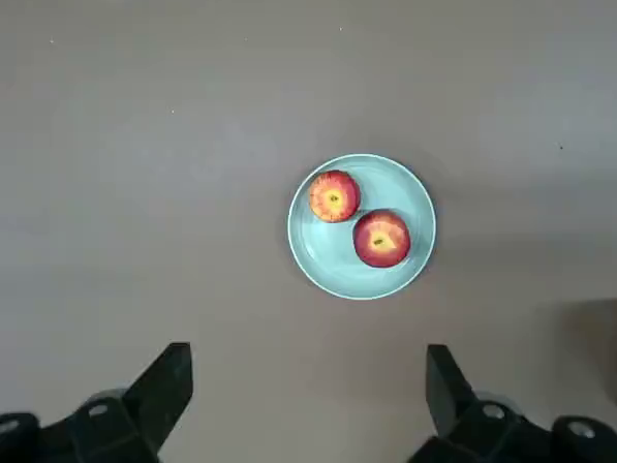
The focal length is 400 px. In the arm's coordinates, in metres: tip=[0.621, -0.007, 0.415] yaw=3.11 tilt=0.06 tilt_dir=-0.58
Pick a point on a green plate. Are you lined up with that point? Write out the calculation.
Green plate: at (362, 284)
Spot straight below the gripper: (346, 229)
Offset right in the picture ≈ 0.022 m
Offset up in the picture ≈ -0.077 m
Picture right, in the arm's axes = (cos(yaw), sin(yaw)) = (cos(3.11), sin(3.11)) = (-1.000, 0.032)
Picture up, in the arm's axes = (-sin(yaw), cos(yaw)) = (-0.032, -1.000)
Move = offset right × picture right + offset up × picture up = 0.022 × (-1.000, 0.032) + (-0.077) × (-0.032, -1.000) = (-0.020, 0.078) m
Goal = tip + move = (0.621, -0.007) + (-0.020, 0.078) = (0.601, 0.071) m
Distance to move = √((-0.020)² + 0.078²) = 0.081 m
Lined up (within 0.02 m)? 0.081 ≥ 0.02, so no
